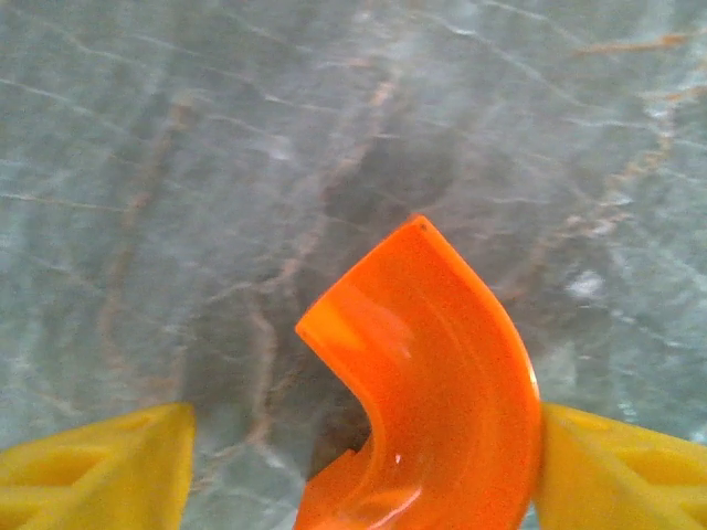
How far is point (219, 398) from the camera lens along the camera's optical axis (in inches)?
4.03

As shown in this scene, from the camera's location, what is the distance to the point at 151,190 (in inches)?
3.80

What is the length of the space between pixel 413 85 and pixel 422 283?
0.041 metres

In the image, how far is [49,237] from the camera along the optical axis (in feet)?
0.328

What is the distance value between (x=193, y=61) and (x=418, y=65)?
0.157 feet

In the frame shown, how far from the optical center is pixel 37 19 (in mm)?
93

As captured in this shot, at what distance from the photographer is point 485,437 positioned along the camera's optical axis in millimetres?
83

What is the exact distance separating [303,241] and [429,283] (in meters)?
0.030

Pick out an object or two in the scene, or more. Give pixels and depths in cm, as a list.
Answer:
- grey table (166, 166): 9.6 cm

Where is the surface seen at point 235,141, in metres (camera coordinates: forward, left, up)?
(0.094, 0.027, 0.026)

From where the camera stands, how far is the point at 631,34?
8.5 centimetres

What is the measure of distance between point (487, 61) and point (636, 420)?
85mm

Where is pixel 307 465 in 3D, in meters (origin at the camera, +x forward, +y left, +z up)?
(0.103, 0.012, -0.049)

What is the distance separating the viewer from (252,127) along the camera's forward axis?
9.3 cm

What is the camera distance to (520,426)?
81 millimetres
